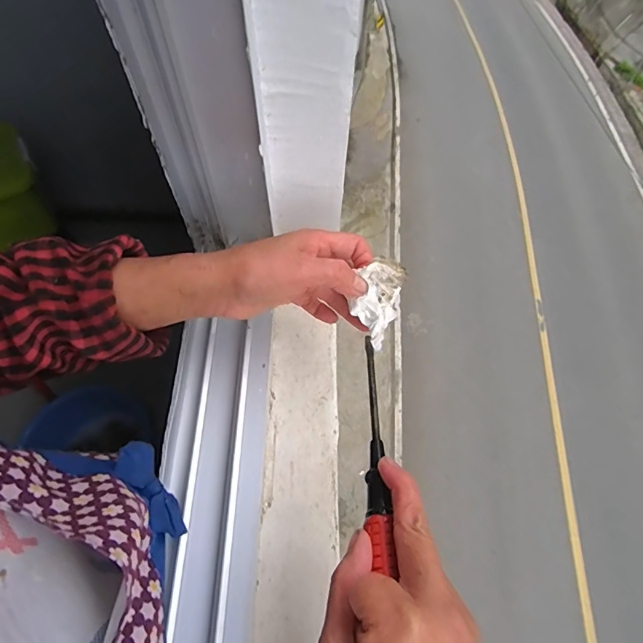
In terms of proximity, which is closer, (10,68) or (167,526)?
(167,526)

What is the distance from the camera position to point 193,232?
0.398 meters

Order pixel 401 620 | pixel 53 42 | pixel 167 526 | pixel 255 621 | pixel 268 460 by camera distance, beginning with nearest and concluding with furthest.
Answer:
pixel 401 620, pixel 167 526, pixel 255 621, pixel 268 460, pixel 53 42

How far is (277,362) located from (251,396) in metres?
0.047

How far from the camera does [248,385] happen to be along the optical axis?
0.364m

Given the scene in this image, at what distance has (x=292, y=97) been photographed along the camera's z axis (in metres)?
0.295

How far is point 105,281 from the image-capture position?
269mm

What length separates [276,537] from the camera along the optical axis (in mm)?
329

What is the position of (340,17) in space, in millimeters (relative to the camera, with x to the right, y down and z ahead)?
(11, -179, 250)

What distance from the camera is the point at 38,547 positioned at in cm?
21.2

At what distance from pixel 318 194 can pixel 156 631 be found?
327 millimetres

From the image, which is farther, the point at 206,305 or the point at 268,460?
the point at 268,460

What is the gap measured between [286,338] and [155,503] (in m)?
0.180

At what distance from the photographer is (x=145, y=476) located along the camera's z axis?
28.9cm

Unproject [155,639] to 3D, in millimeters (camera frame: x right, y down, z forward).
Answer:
(-89, 170, 228)

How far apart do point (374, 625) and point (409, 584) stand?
3.1 cm

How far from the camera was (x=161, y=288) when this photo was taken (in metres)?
0.297

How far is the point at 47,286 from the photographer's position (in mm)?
268

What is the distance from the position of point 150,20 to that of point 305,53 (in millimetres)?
90

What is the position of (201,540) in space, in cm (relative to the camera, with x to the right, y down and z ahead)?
(-9.0, 16.5, 32.1)

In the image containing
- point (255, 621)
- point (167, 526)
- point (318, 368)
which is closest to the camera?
point (167, 526)

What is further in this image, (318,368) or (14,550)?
(318,368)

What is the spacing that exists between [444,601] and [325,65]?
0.310 m
